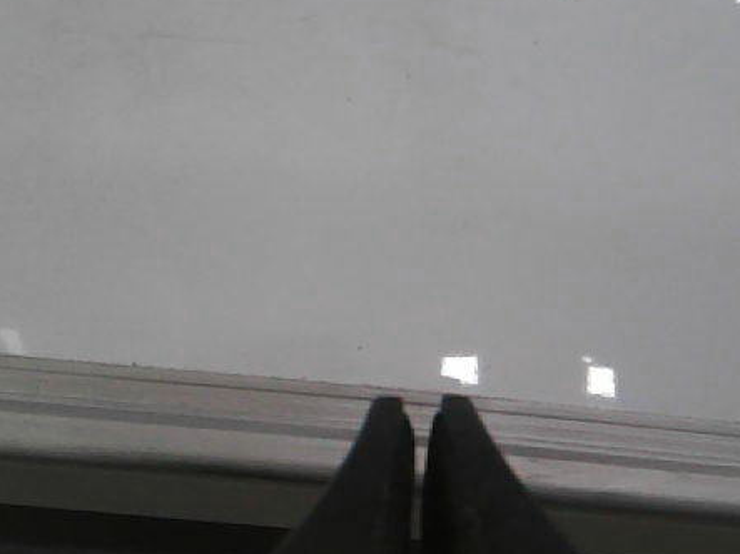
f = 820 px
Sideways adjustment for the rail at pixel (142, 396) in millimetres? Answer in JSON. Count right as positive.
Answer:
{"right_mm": -58}
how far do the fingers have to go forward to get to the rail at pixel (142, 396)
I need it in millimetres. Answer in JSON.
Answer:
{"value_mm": 54}
